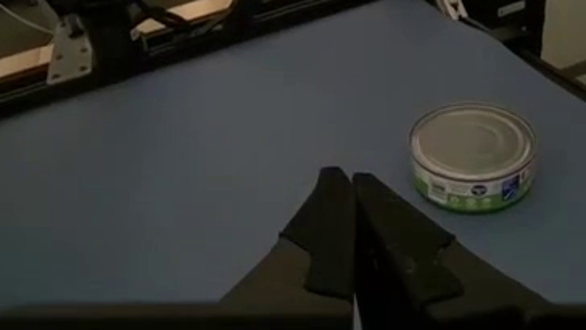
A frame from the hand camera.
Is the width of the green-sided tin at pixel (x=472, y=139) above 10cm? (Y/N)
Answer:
N
